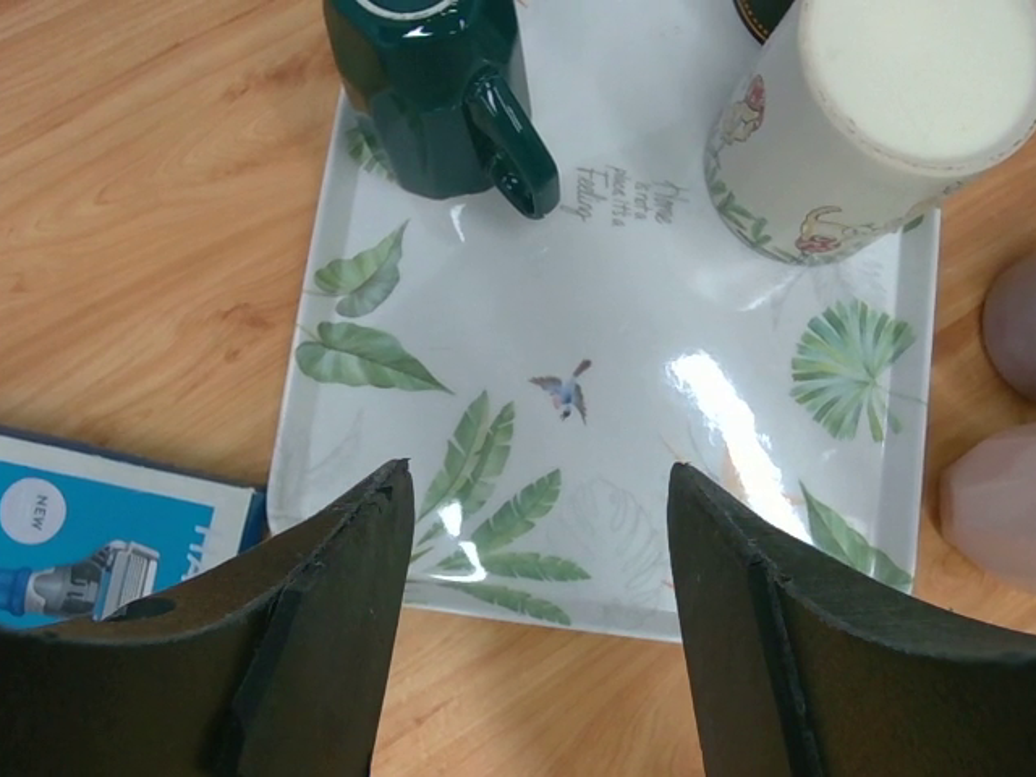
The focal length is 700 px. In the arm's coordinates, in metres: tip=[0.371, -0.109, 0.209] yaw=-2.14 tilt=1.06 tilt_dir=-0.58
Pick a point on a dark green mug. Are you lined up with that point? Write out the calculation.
Dark green mug: pixel (424, 52)
Going straight down, the gripper lands at: (531, 497)
Error right in the image ~ -0.041 m
Error up in the image ~ 0.157 m
Image right, in the arm's axes = (cos(yaw), sin(yaw)) = (cos(-2.14), sin(-2.14)) = (-0.539, -0.842)
Image up, in the arm's axes = (-sin(yaw), cos(yaw)) = (0.842, -0.539)
Move = error right * image right + error up * image up = -0.041 * (-0.539, -0.842) + 0.157 * (0.842, -0.539) = (0.154, -0.050) m
New position = tip + move = (0.371, -0.109) + (0.154, -0.050) = (0.525, -0.159) m
Length of the move = sqrt(0.154**2 + (-0.050)**2) = 0.162 m
Lined up (within 0.02 m)? 0.162 >= 0.02, so no
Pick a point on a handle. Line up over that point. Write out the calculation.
Handle: pixel (520, 165)
Going straight down, the gripper lands at: (531, 497)
Error right in the image ~ -0.007 m
Error up in the image ~ 0.137 m
Image right, in the arm's axes = (cos(yaw), sin(yaw)) = (cos(-2.14), sin(-2.14)) = (-0.539, -0.842)
Image up, in the arm's axes = (-sin(yaw), cos(yaw)) = (0.842, -0.539)
Move = error right * image right + error up * image up = -0.007 * (-0.539, -0.842) + 0.137 * (0.842, -0.539) = (0.119, -0.068) m
New position = tip + move = (0.371, -0.109) + (0.119, -0.068) = (0.490, -0.177) m
Length of the move = sqrt(0.119**2 + (-0.068)**2) = 0.137 m
Already lined up (within 0.02 m)? 0.137 >= 0.02, so no
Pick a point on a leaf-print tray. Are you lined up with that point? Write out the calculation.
Leaf-print tray: pixel (554, 355)
Going straight down, the gripper lands at: (531, 497)
Error right in the image ~ 0.011 m
Error up in the image ~ 0.070 m
Image right, in the arm's axes = (cos(yaw), sin(yaw)) = (cos(-2.14), sin(-2.14)) = (-0.539, -0.842)
Image up, in the arm's axes = (-sin(yaw), cos(yaw)) = (0.842, -0.539)
Move = error right * image right + error up * image up = 0.011 * (-0.539, -0.842) + 0.070 * (0.842, -0.539) = (0.053, -0.047) m
New position = tip + move = (0.371, -0.109) + (0.053, -0.047) = (0.424, -0.156) m
Length of the move = sqrt(0.053**2 + (-0.047)**2) = 0.071 m
Lined up (within 0.02 m)? 0.071 >= 0.02, so no
